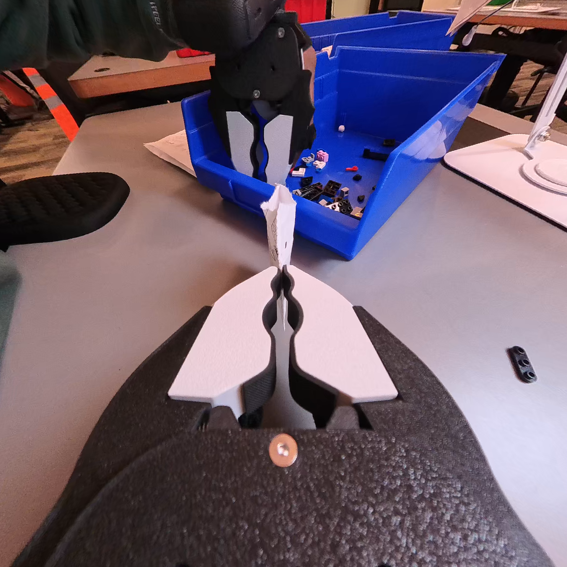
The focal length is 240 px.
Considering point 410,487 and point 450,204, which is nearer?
point 410,487

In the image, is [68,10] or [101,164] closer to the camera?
[68,10]

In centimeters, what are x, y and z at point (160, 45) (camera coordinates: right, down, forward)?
(-12.2, -23.7, 23.6)

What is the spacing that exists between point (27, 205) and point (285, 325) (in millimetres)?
347

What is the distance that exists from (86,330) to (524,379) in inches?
12.53

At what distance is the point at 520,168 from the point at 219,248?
381 mm

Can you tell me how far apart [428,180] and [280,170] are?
195 mm

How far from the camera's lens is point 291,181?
314mm

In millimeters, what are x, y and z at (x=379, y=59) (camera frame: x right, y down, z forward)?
(131, -307, 326)

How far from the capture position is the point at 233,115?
0.737 ft

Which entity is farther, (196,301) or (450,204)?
(450,204)

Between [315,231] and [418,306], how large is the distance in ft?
0.338

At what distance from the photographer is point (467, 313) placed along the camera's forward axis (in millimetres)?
184

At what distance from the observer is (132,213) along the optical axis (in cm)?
29.5

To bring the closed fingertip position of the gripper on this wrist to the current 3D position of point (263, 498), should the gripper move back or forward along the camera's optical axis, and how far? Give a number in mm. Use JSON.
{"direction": "back", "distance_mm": 101}

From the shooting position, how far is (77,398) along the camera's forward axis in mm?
162

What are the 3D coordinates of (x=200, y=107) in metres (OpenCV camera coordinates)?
(-0.084, -0.178, 0.240)

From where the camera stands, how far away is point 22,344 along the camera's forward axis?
190 millimetres

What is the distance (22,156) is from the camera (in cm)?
219.9

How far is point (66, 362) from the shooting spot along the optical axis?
0.587 ft

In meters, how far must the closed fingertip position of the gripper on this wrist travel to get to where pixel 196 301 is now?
0.100

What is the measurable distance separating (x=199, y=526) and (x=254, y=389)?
0.102 ft

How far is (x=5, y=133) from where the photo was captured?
8.717ft

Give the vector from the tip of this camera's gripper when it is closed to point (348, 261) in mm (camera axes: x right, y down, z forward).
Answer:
(61, -12, 80)

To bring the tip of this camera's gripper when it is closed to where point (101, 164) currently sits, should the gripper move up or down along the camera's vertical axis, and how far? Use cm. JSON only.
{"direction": "up", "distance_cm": 18.5}

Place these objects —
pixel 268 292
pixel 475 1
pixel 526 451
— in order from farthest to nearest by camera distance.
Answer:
pixel 475 1
pixel 526 451
pixel 268 292

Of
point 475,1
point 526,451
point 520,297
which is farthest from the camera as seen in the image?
point 475,1
